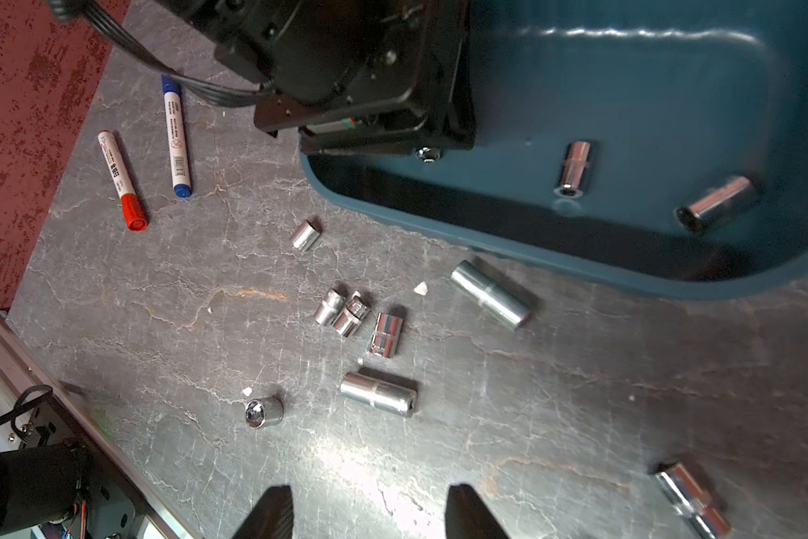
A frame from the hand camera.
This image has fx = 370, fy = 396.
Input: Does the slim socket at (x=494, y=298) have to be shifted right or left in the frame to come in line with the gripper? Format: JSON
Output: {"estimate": "left"}
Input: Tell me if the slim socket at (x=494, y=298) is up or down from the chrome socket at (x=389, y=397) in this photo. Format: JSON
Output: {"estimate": "up"}
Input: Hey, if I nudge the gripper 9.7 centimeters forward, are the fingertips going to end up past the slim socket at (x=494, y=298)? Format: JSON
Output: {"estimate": false}
